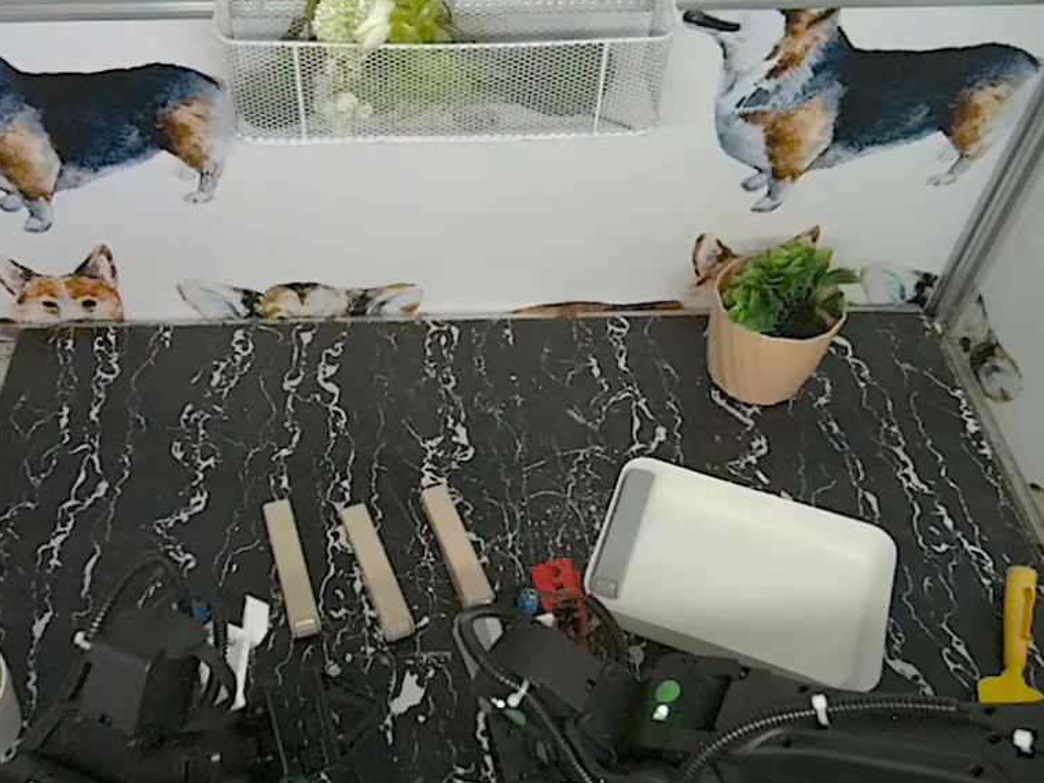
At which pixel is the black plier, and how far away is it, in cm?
(361, 719), 72.4 cm
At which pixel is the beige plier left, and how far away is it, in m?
(298, 580), 0.986 m
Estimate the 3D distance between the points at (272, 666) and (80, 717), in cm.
36.3
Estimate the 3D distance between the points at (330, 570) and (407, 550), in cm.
8.0
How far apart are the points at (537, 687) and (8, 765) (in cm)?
30.8
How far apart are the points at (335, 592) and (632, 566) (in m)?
0.294
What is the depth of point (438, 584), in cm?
101.5
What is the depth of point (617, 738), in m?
0.633
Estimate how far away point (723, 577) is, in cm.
102.6
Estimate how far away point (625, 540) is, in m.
1.013
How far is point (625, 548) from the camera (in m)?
1.007
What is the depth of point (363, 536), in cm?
102.0
